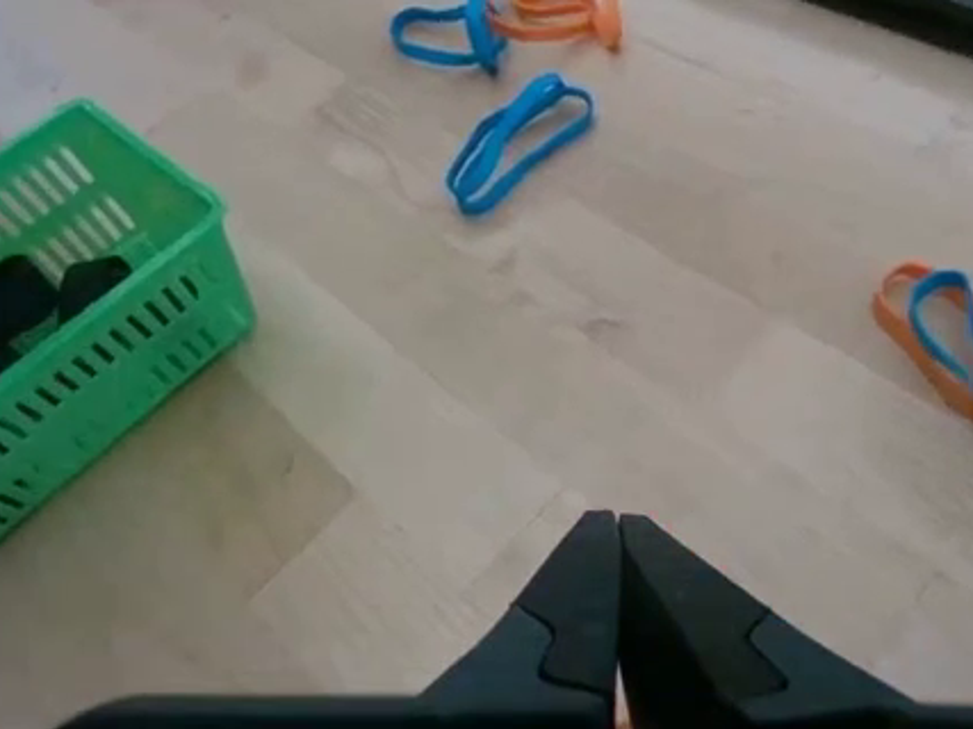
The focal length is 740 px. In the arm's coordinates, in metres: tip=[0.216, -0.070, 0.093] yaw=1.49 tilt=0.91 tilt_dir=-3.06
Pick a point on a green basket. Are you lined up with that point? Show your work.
Green basket: pixel (76, 197)
Spot straight below the gripper: (676, 677)
Gap right in the image ≈ -0.223 m
Gap up in the image ≈ 0.188 m
Image right, in the arm's axes = (cos(yaw), sin(yaw)) = (cos(1.49), sin(1.49)) = (0.081, 0.997)
Image up, in the arm's axes = (-sin(yaw), cos(yaw)) = (-0.997, 0.081)
Move = gap right × image right + gap up × image up = -0.223 × (0.081, 0.997) + 0.188 × (-0.997, 0.081) = (-0.205, -0.207) m
Goal = tip + move = (0.216, -0.070) + (-0.205, -0.207) = (0.011, -0.277) m
Distance to move = √((-0.205)² + (-0.207)²) = 0.291 m
Lined up (within 0.02 m)? 0.291 ≥ 0.02, so no
